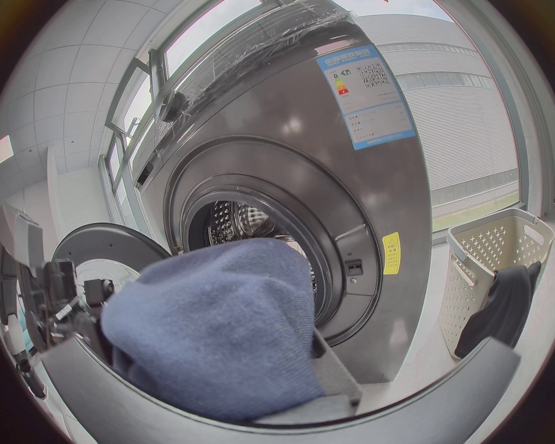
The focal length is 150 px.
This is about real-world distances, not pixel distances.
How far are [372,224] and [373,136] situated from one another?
0.295 ft

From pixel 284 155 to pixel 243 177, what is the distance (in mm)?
68

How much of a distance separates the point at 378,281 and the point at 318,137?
18.6 cm

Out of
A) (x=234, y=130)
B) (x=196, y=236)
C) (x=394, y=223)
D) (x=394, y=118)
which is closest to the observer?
(x=394, y=118)

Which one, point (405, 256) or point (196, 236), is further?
point (196, 236)

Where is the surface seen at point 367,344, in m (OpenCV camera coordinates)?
(0.166, 0.229, 0.200)

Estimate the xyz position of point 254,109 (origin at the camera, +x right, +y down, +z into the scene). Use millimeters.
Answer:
(-27, -131, 150)

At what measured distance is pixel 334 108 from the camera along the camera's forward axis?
0.121 metres

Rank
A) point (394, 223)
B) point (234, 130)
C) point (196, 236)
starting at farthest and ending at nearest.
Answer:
point (196, 236) > point (234, 130) > point (394, 223)

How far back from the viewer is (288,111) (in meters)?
0.138

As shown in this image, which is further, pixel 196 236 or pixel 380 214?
pixel 196 236

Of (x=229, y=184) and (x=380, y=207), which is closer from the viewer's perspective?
(x=380, y=207)

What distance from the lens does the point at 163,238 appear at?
0.351 meters

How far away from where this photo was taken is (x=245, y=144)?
0.174m

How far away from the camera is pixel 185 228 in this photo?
0.283 m

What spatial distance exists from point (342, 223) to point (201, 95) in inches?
10.09

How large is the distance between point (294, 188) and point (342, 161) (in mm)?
62

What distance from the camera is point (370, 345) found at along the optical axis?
19.9cm

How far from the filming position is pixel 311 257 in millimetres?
193

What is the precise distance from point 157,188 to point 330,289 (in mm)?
401

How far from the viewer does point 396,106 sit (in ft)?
0.317

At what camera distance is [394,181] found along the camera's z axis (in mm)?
123

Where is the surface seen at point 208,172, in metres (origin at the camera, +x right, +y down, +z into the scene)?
(-0.109, -0.077, 0.218)
